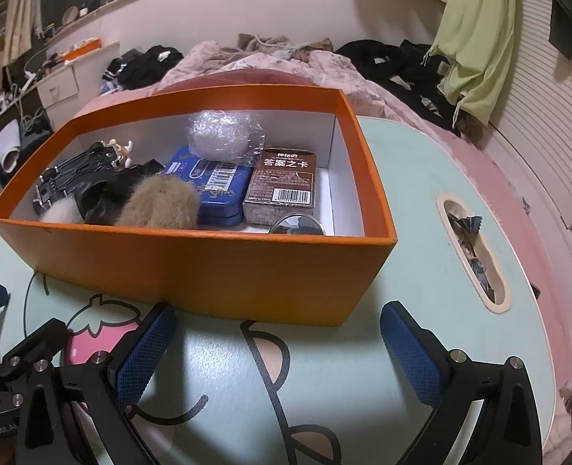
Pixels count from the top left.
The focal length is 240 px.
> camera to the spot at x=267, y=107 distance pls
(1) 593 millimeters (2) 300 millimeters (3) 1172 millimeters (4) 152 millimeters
4
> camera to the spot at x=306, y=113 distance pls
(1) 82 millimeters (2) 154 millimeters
2
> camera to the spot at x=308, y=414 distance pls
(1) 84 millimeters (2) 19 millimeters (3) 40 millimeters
1
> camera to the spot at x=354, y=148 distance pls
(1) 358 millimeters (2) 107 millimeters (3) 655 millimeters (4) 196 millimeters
2
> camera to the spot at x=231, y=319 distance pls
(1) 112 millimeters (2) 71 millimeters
1
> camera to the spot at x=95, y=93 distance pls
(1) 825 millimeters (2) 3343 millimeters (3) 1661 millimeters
1
